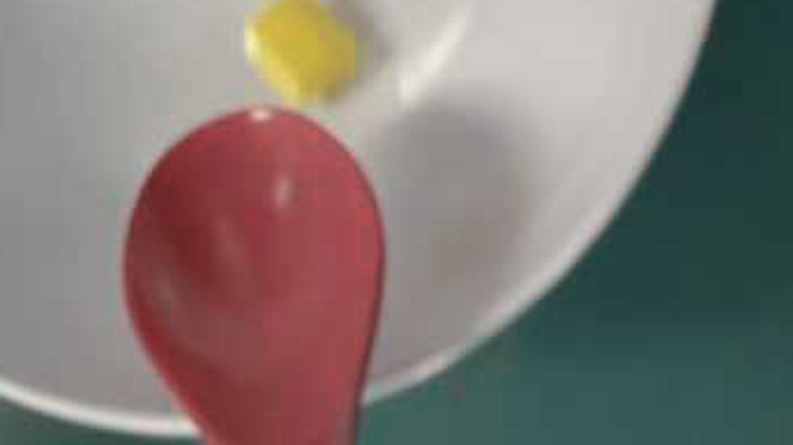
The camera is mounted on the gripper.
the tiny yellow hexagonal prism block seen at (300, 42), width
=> 1.6 cm
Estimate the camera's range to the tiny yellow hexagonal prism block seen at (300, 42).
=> 23.0 cm
